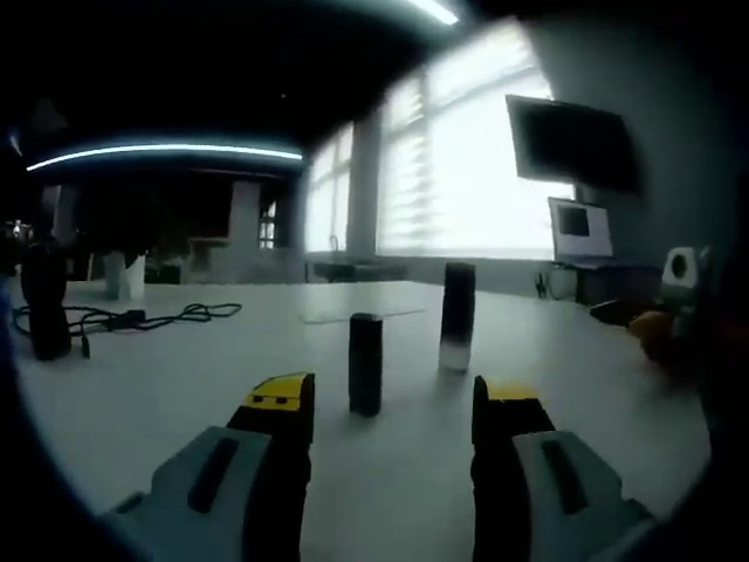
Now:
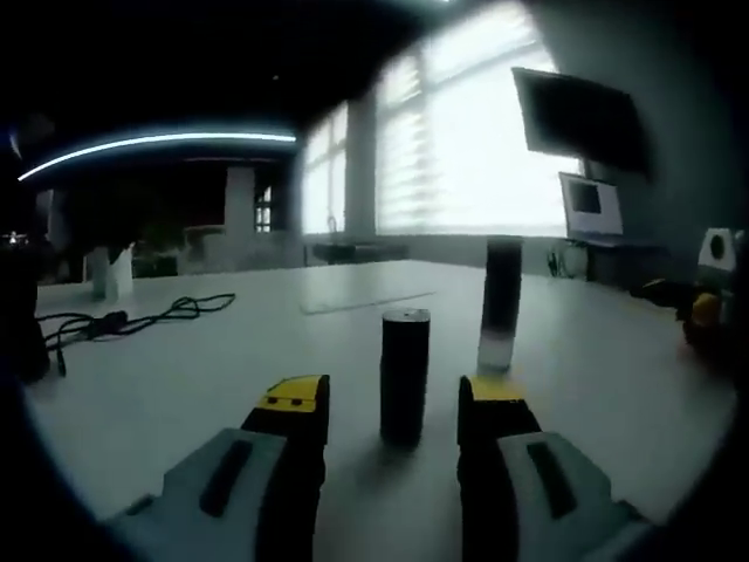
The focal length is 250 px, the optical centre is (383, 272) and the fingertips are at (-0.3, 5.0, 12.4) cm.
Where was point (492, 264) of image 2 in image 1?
[449, 285]
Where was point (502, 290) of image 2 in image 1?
[457, 304]
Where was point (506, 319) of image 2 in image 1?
[462, 328]
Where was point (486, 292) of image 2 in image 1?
[445, 305]
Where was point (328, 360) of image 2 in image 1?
[323, 366]
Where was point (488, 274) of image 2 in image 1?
[446, 293]
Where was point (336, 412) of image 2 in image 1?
[320, 411]
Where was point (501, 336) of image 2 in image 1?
[458, 343]
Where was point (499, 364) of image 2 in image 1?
[458, 367]
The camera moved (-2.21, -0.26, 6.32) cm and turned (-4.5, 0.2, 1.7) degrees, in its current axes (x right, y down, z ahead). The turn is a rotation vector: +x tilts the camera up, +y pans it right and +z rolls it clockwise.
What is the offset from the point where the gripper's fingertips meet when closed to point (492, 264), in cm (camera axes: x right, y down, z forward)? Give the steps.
Same point in image 1: (449, 285)
Lens distortion: too large to triangulate
Depth ≈ 19.5 cm
Right of the camera ≈ 9.1 cm
Down from the camera ≈ -0.7 cm
From the fingertips = (right, down, depth) - fingertips = (9.1, -0.7, 19.5) - (-0.3, 5.0, 12.4) = (9.4, -5.7, 7.1) cm
Between the fingers? no
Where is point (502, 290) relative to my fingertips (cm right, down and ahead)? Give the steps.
Same point in image 1: (457, 304)
Lens distortion: too large to triangulate
Depth ≈ 19.6 cm
Right of the camera ≈ 10.2 cm
Down from the camera ≈ 1.6 cm
From the fingertips = (right, down, depth) - fingertips = (10.2, 1.6, 19.6) - (-0.3, 5.0, 12.4) = (10.5, -3.4, 7.2) cm
Between the fingers? no
